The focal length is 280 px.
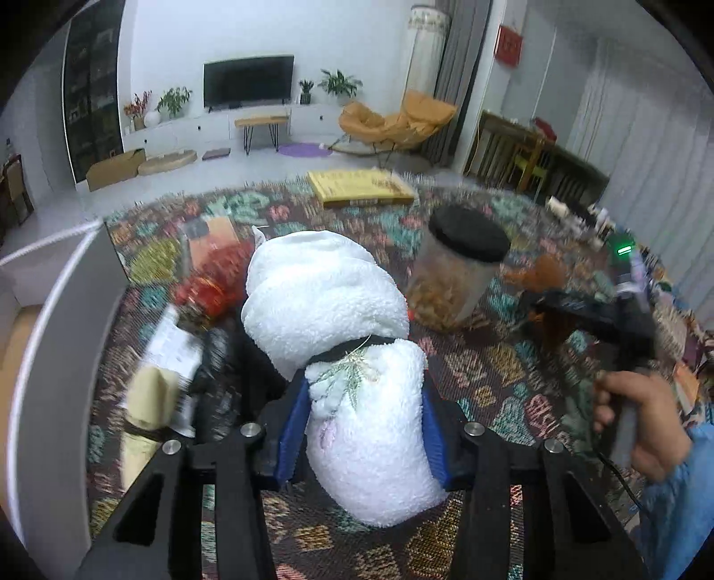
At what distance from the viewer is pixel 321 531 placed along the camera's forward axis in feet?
0.509

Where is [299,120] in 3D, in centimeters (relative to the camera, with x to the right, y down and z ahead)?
(-59.0, -180.4, 217.0)

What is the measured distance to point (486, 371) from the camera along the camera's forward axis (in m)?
0.274

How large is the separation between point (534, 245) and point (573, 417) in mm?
394

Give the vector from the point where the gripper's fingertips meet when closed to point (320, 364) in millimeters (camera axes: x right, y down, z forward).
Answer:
(-17, -10, -15)

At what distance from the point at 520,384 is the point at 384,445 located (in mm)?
249

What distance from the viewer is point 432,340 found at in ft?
0.966

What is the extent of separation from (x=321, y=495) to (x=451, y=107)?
7.993ft

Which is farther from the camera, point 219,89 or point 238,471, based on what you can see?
point 219,89

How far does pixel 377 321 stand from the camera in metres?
0.130

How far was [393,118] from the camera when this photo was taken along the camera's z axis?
181.0cm

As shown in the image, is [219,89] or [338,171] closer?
[338,171]

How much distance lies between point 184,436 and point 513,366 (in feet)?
1.126

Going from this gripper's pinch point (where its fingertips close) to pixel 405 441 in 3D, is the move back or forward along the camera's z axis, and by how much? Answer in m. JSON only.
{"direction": "back", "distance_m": 0.035}

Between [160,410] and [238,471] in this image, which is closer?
[238,471]

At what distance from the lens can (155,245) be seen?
337mm

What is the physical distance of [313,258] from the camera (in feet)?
0.461

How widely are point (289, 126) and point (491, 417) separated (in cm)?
276.4

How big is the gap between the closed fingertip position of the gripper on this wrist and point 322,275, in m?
0.053

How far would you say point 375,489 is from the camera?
0.093 meters

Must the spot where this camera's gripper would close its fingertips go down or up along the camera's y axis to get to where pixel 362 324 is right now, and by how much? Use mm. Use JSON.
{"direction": "up", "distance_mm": 27}

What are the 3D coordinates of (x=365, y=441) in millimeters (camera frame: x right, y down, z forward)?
(2, 51, 95)

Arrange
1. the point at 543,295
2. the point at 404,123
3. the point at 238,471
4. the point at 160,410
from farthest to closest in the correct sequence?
the point at 404,123
the point at 543,295
the point at 160,410
the point at 238,471

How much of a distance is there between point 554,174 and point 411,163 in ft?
6.006

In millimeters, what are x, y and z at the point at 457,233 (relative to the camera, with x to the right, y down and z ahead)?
(86, -66, 229)

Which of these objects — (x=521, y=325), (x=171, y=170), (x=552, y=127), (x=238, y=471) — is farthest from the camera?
(x=552, y=127)

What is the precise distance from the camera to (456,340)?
0.984 feet
